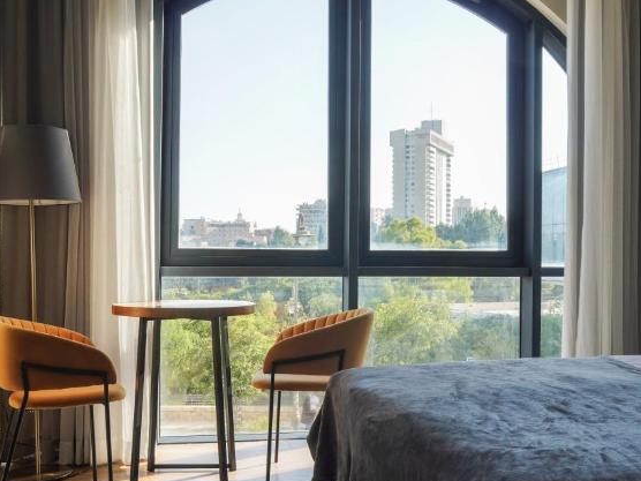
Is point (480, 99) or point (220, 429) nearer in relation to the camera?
point (220, 429)

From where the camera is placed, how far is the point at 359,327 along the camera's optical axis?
329 centimetres

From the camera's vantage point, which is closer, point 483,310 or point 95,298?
point 95,298

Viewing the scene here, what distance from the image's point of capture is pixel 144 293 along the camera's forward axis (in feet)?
12.1

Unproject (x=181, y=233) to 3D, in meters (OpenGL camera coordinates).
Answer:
(-0.76, 0.04, -4.08)

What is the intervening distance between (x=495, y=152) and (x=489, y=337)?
1076 mm

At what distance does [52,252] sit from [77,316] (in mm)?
338

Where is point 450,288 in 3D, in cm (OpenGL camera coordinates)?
(74, -28, -423)

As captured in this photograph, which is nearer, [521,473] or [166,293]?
[521,473]

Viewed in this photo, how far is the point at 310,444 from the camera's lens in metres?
2.84

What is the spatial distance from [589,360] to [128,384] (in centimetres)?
217

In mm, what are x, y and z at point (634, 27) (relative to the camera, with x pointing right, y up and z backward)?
(1701, 1153, -4050)

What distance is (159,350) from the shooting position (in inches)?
135

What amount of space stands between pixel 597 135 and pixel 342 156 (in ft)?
4.50

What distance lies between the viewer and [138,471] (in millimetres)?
3379

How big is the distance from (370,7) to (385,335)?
185 cm

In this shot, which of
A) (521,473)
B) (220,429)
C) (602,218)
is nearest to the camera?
(521,473)

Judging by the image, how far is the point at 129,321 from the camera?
3688mm

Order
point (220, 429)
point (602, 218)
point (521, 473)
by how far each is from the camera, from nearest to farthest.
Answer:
point (521, 473), point (220, 429), point (602, 218)

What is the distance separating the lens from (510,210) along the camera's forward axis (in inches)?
172

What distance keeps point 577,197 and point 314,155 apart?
4.80 ft

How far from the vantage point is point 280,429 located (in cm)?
410

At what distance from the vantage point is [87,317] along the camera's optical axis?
365 cm
